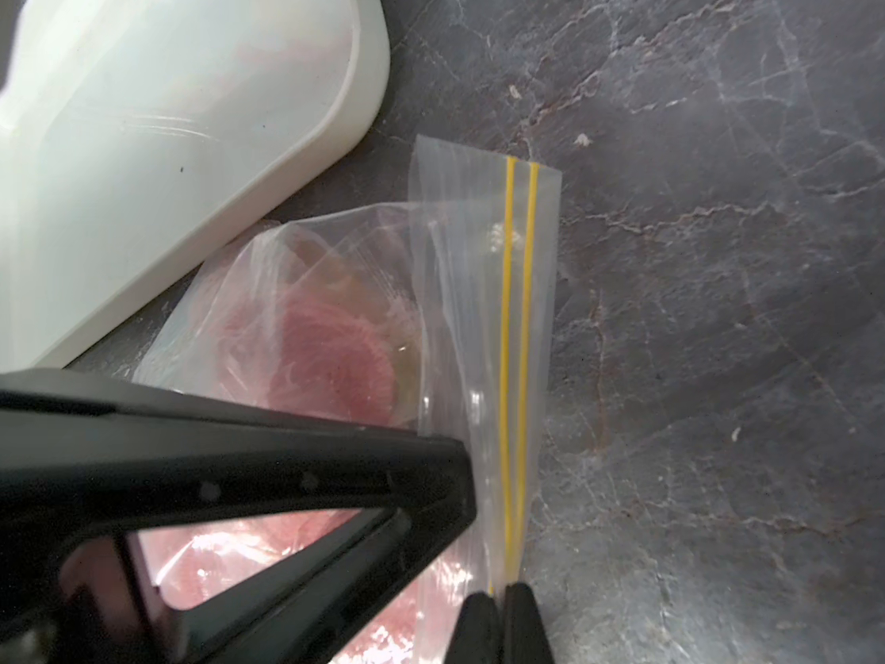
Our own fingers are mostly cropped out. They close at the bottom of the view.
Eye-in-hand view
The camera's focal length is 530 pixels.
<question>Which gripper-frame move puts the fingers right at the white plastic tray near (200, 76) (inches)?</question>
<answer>5.8 inches to the left, 2.9 inches up, 9.0 inches forward</answer>
